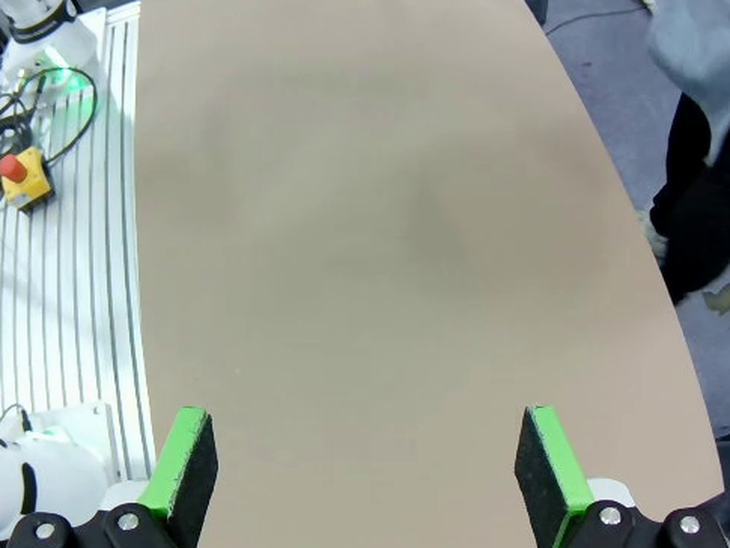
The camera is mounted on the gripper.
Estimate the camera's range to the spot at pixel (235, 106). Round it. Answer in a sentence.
I'd say 69 cm.
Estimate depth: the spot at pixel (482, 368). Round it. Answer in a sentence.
The spot at pixel (482, 368) sits about 55 cm away.
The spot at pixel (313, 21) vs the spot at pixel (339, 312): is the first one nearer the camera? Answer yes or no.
No.
